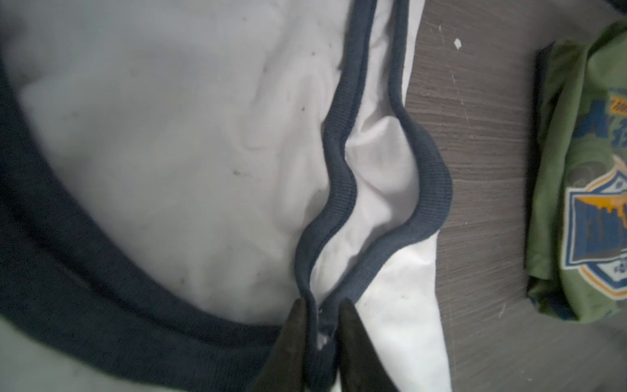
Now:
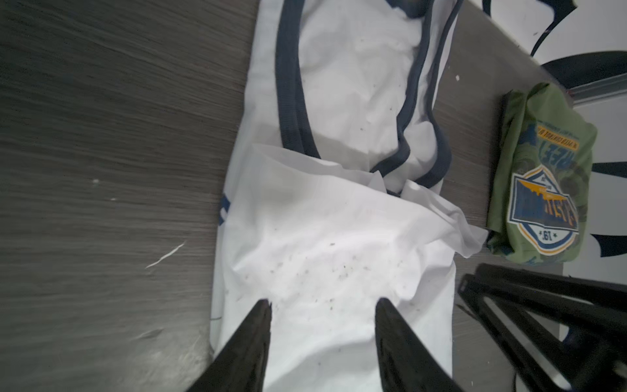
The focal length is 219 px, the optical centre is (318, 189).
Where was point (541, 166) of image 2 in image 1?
[615, 164]
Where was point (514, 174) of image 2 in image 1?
[570, 190]
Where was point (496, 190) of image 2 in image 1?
[538, 215]
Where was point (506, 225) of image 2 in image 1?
[559, 271]
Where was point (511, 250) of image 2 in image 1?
[570, 310]
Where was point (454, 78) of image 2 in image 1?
[451, 46]
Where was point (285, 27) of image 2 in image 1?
out of view
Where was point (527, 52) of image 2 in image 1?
out of view
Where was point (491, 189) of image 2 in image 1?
[528, 210]
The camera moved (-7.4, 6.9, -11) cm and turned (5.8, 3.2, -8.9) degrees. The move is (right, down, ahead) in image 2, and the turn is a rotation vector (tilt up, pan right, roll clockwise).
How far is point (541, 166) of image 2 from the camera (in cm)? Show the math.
Match in image 1: (615, 164)
Lens distortion: small
With the camera's turn undone = (615, 164) rotated by (-5.8, -3.2, 8.9) degrees = (582, 229)
Disparity in y = 229 - 166 = 63 px
Pixels from centre = 229 - 189 = 40 px
Depth = (focal length * move down - pixels from centre * move ahead) / disparity = (219 * 6.9 - 40 * (-11)) / 63 = (1511.1 - (-440)) / 63 = 1951.1 / 63 = 31.0 cm
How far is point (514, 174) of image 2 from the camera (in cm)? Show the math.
Match in image 1: (570, 190)
Lens distortion: small
With the camera's turn undone = (570, 190) rotated by (-5.8, -3.2, 8.9) degrees = (542, 248)
Disparity in y = 248 - 174 = 74 px
Pixels from centre = 248 - 189 = 59 px
Depth = (focal length * move down - pixels from centre * move ahead) / disparity = (219 * 6.9 - 59 * (-11)) / 74 = (1511.1 - (-649)) / 74 = 2160.1 / 74 = 29.2 cm
